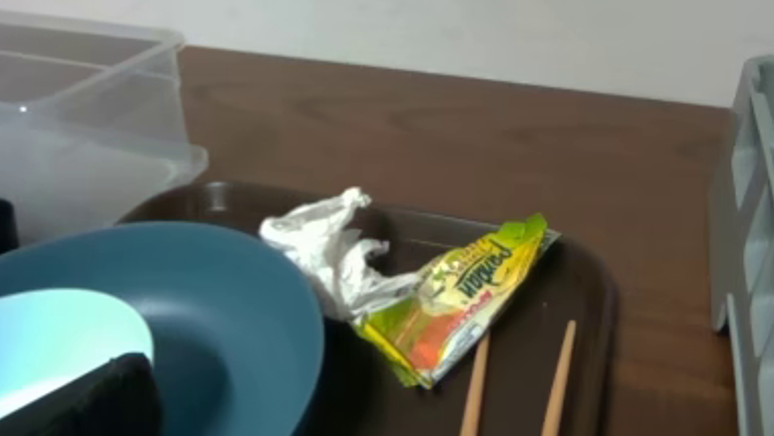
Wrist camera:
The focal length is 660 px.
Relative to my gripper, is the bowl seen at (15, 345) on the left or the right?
left
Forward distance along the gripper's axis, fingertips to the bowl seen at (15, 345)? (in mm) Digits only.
157
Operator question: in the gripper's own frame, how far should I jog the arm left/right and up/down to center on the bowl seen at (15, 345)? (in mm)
left: 203, down: 121
